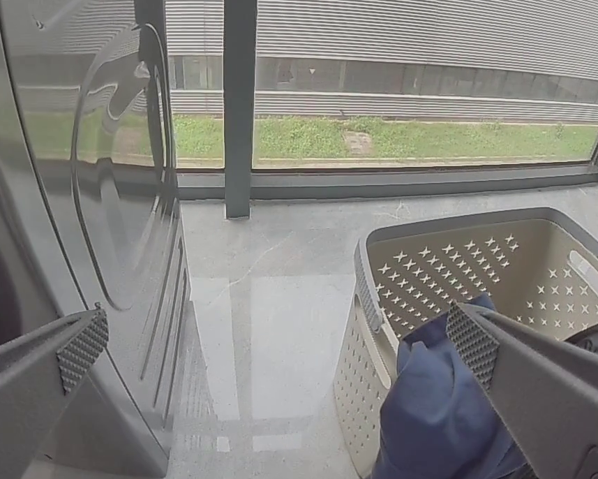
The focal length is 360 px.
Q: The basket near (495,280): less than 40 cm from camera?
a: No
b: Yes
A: a
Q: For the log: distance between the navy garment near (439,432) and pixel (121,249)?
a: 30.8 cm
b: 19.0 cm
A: a
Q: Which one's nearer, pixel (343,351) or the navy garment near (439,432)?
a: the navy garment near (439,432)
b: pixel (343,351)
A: a
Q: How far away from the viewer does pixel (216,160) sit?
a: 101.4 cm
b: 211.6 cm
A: a
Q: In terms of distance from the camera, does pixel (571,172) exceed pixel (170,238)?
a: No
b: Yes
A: b
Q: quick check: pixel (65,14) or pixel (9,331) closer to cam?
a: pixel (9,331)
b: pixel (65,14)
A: b
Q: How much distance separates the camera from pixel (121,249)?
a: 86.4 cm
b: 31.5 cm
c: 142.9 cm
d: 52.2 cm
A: b
